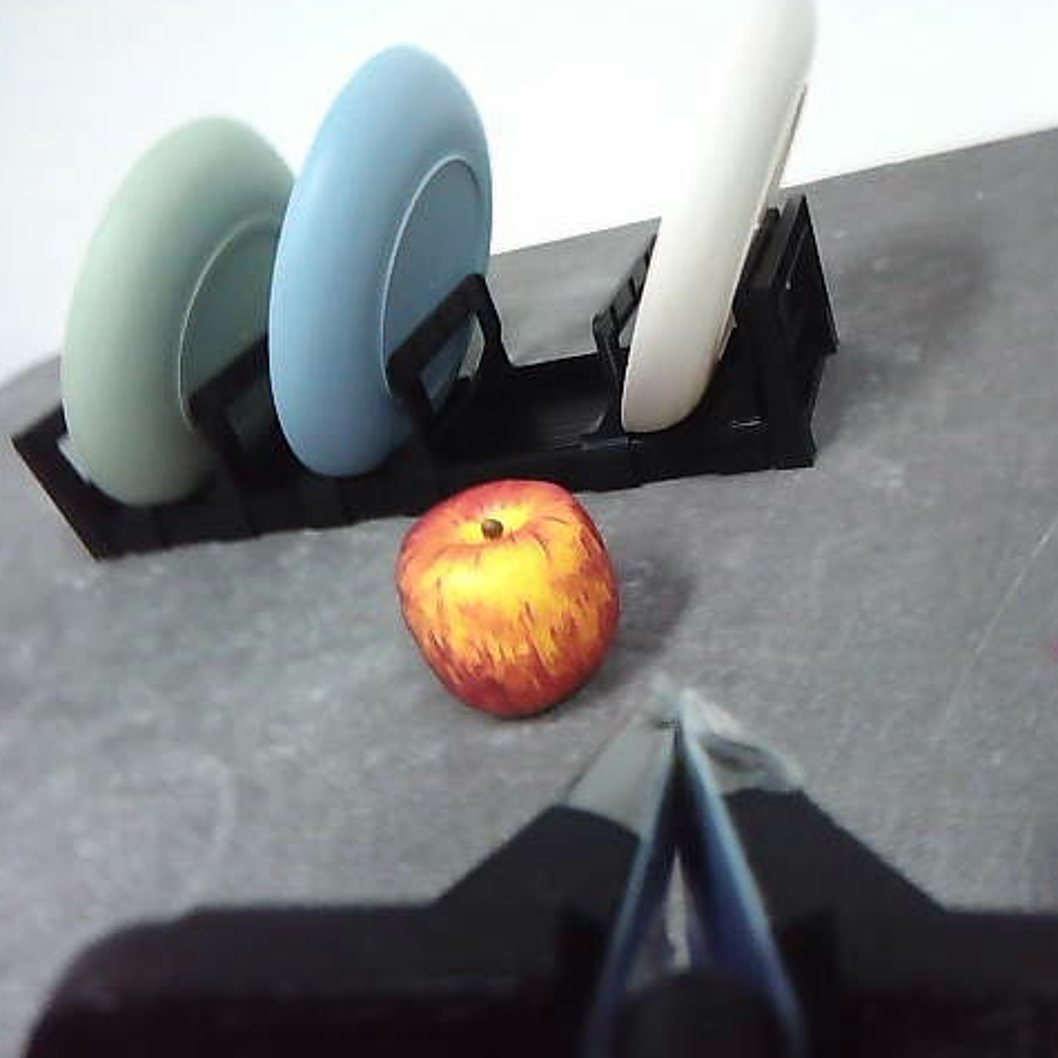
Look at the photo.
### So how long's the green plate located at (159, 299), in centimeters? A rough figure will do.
approximately 18 cm

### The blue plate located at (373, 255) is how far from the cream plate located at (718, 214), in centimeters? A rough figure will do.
approximately 15 cm

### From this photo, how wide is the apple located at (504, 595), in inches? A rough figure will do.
approximately 3 in

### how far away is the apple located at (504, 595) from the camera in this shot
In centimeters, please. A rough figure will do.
approximately 31 cm

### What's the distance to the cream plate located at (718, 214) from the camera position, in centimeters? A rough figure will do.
approximately 34 cm

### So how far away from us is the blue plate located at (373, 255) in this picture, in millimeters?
approximately 401 mm

